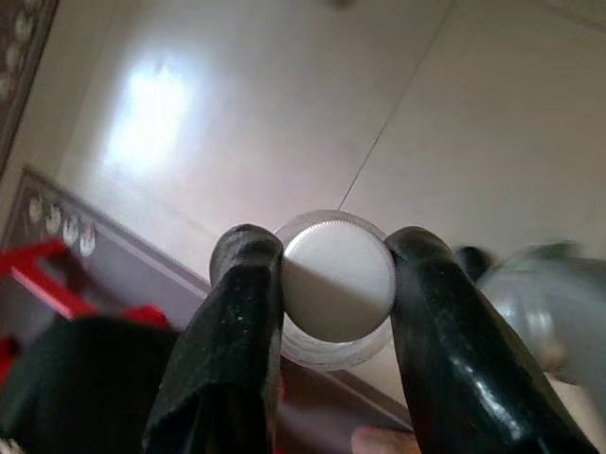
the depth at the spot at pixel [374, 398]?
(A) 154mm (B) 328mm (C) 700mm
(C) 700mm
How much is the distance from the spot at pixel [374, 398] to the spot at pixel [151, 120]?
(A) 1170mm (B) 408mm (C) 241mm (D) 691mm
(D) 691mm
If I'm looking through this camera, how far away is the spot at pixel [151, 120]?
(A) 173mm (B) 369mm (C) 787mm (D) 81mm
(C) 787mm
